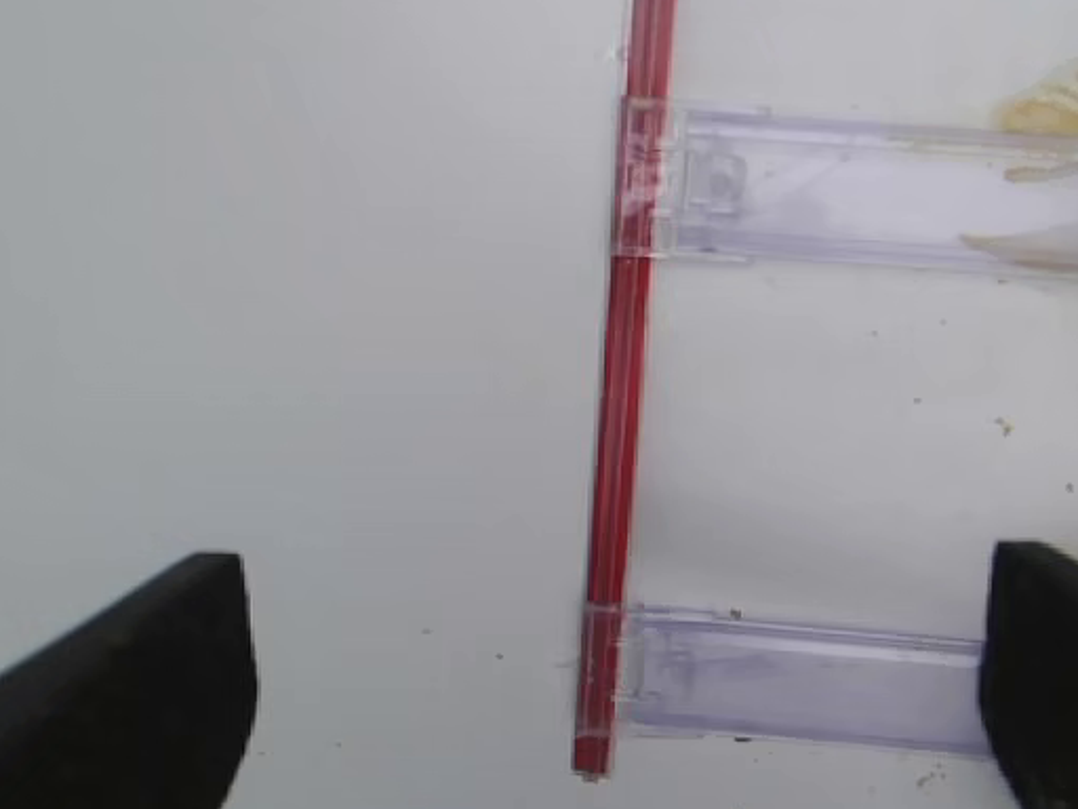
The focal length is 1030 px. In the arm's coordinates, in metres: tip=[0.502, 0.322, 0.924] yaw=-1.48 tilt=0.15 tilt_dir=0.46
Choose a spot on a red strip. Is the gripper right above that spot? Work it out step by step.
Red strip: at (613, 462)
Where the gripper would land: (642, 349)
Error right in the image ≈ -0.008 m
Error up in the image ≈ -0.031 m
Image right, in the arm's axes = (cos(yaw), sin(yaw)) = (cos(-1.48), sin(-1.48)) = (0.091, -0.996)
Image up, in the arm's axes = (-sin(yaw), cos(yaw)) = (0.996, 0.091)
Move = error right * image right + error up * image up = -0.008 * (0.091, -0.996) + (-0.031) * (0.996, 0.091) = (-0.032, 0.005) m
New position = tip + move = (0.502, 0.322) + (-0.032, 0.005) = (0.470, 0.327) m
Length of the move = sqrt((-0.032)^2 + 0.005^2) = 0.032 m
Lined up (within 0.02 m)? 0.032 >= 0.02, so no
